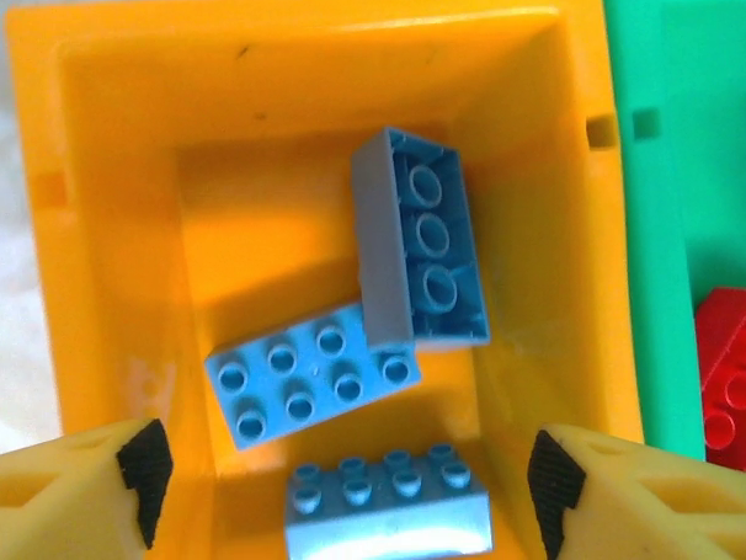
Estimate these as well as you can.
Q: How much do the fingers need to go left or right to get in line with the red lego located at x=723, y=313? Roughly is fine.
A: From here, 13 cm right.
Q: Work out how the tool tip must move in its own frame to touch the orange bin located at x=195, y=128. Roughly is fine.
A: It's 5 cm left, 5 cm up and 8 cm forward.
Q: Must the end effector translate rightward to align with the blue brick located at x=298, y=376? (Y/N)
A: N.
